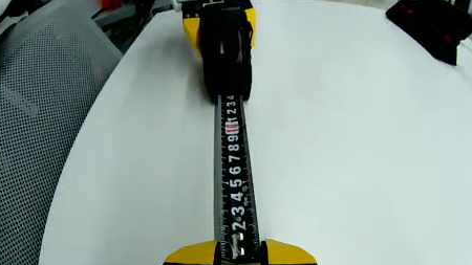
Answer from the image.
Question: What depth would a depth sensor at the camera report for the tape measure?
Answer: 12.0 cm

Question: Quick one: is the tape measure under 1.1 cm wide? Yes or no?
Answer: no

